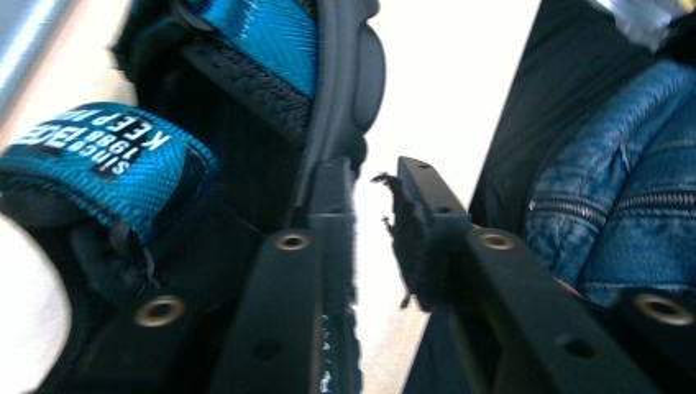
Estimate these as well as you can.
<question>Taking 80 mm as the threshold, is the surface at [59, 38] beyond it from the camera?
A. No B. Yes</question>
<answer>B</answer>
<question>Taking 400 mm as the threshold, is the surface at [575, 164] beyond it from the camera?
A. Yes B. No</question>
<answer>B</answer>
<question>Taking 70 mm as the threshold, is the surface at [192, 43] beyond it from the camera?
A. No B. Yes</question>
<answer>B</answer>
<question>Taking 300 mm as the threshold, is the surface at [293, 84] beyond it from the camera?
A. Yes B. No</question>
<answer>B</answer>
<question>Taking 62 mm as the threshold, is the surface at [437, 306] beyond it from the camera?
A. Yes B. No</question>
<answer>A</answer>
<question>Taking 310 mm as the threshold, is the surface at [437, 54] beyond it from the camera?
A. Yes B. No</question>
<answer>B</answer>
